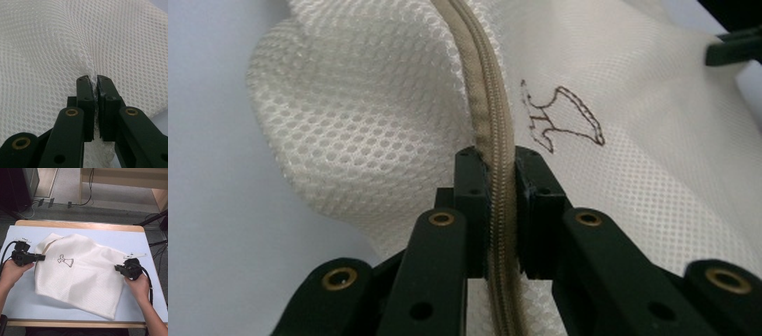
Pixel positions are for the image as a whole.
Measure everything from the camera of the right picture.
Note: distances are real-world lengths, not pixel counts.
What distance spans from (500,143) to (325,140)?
0.209 feet

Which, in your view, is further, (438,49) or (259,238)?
(259,238)

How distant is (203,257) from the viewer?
13.9cm

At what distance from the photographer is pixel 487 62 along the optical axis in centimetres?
10.5

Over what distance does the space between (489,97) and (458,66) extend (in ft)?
0.053

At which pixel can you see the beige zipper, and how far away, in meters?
(491, 111), 0.101 meters

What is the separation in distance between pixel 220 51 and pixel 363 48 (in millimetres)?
127

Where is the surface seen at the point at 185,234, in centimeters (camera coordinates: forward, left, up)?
(14.1, 13.0, -3.1)

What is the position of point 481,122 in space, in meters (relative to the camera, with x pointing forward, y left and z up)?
(0.101, -0.005, 0.015)

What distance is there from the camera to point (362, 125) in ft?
0.384

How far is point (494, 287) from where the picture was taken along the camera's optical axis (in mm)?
89

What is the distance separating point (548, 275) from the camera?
8.3 cm

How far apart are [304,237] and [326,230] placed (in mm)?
11

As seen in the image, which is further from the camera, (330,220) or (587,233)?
(330,220)

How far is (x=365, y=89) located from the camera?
0.390ft

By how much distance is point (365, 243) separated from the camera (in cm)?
16.4

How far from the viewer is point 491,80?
0.104m

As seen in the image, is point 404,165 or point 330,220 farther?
point 330,220
